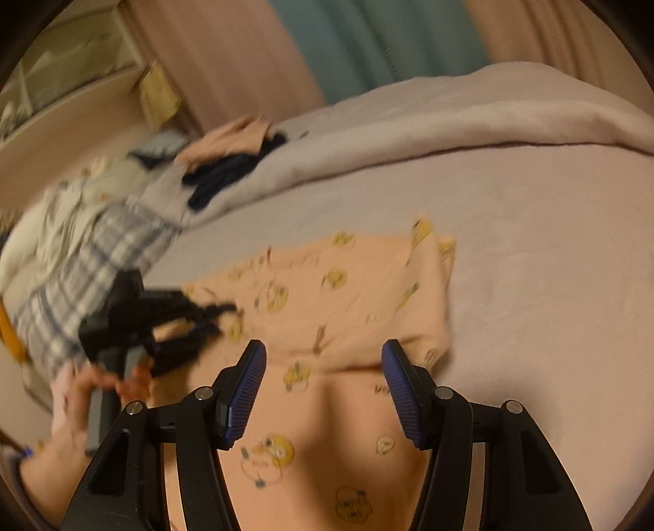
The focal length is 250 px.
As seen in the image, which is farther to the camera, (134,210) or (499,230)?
(134,210)

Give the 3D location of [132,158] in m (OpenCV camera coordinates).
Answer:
(-0.835, -0.514, 0.764)

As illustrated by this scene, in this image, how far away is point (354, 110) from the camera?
58.7cm

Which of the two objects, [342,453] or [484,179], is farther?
[484,179]

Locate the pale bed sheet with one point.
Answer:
[552,266]

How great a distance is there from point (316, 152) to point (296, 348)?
14.44 inches

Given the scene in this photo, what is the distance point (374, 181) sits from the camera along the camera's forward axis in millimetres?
367

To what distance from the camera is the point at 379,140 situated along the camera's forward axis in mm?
350

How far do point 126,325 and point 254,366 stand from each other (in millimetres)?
156

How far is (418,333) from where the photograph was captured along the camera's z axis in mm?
136

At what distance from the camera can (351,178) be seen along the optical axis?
408 millimetres

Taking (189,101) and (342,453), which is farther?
(189,101)

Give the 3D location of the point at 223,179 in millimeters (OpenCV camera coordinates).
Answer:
(-233, -227, 519)

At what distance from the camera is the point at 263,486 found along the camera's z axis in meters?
0.125

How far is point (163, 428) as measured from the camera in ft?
0.200

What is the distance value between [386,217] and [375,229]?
0.081ft

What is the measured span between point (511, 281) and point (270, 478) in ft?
0.746

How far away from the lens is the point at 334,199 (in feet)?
1.248
